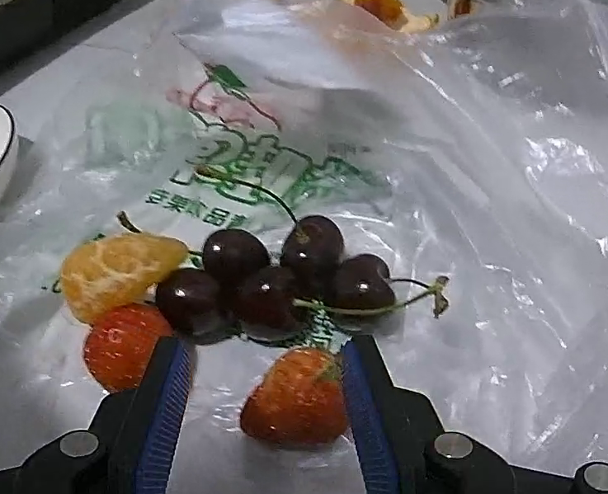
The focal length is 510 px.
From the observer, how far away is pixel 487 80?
0.516ft

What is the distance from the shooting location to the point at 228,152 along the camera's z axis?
0.892 feet

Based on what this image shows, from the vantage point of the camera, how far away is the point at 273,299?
18.0 centimetres

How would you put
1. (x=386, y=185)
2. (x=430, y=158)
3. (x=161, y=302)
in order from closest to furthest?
(x=161, y=302)
(x=430, y=158)
(x=386, y=185)

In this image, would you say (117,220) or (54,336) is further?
(117,220)

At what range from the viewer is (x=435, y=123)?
0.187 metres

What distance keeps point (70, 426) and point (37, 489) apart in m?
0.115

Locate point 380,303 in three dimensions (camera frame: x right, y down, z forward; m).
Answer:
(0.027, 0.020, 0.179)

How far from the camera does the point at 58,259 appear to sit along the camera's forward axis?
0.744ft

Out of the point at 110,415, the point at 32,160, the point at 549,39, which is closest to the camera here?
the point at 110,415

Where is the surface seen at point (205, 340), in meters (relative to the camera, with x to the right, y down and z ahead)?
(-0.038, 0.037, 0.193)

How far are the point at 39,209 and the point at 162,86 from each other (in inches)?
3.83

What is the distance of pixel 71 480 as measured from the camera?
6.7 centimetres

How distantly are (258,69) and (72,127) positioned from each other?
0.125 meters

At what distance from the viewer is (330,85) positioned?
20.4 centimetres

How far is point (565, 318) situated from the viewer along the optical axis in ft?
0.479

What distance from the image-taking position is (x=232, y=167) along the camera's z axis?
0.266 metres

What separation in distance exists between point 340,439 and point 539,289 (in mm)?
83

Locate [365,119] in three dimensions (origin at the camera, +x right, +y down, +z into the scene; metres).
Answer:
(0.028, -0.056, 0.217)

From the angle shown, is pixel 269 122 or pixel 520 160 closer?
pixel 520 160

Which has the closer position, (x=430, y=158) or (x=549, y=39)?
(x=549, y=39)

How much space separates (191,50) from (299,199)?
0.087 meters

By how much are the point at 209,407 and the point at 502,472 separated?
4.76 inches
